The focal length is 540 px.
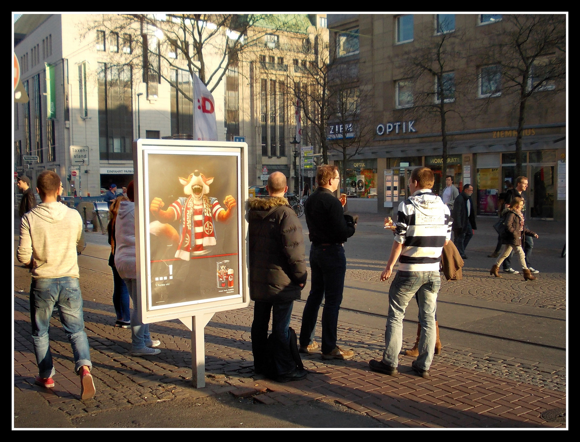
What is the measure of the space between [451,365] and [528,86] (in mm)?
19618

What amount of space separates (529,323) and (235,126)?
58603mm

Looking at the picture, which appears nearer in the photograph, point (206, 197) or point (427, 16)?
point (206, 197)

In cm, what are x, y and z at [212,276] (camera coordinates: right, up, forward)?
(-67, -48, 466)

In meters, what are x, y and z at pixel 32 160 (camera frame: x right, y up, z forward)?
(-15.79, 3.71, 33.41)

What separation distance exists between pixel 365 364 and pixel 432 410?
3.95 ft

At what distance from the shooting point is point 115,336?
6.18 m

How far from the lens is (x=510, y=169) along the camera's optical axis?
23.8 meters

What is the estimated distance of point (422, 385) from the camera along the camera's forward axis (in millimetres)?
4551

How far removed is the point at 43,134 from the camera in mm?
55938

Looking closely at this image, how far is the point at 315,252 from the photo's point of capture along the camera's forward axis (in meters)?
5.27

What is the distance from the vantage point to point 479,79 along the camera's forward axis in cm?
2327

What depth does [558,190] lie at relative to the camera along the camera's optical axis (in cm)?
2172

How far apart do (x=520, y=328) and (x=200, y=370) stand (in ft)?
13.0

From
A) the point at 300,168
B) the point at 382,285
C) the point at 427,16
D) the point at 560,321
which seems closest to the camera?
the point at 560,321

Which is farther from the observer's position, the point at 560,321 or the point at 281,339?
the point at 560,321

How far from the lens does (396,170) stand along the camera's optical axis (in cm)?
2850

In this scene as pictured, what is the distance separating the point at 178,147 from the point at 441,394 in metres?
2.87

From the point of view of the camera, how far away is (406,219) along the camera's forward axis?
4645mm

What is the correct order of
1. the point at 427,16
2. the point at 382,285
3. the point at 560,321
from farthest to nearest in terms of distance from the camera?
the point at 427,16
the point at 382,285
the point at 560,321

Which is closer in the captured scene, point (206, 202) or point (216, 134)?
point (206, 202)

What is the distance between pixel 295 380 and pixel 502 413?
1655 mm

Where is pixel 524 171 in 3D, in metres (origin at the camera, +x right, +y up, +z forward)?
(10.01, 2.10, 23.17)
